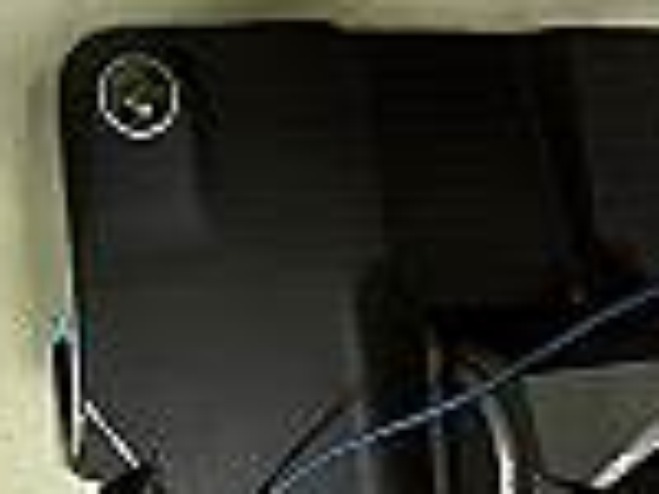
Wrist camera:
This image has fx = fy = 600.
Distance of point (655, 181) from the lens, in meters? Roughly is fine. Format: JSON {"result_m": 0.56}
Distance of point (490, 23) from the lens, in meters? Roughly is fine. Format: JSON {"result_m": 0.87}
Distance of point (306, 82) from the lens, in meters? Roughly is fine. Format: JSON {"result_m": 0.44}
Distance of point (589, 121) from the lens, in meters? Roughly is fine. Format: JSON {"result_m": 0.54}
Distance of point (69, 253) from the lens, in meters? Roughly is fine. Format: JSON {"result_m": 0.37}
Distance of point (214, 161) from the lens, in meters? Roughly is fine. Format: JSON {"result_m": 0.41}
